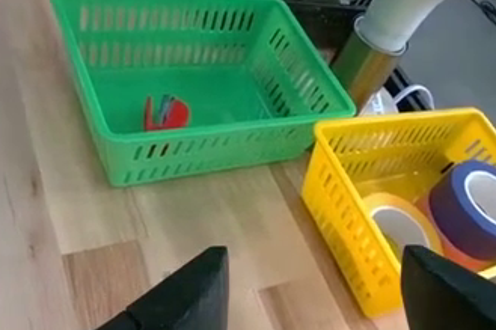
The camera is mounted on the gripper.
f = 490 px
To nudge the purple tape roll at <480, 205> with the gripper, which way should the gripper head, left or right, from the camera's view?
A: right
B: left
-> A
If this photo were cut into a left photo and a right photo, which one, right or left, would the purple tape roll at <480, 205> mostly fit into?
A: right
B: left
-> A
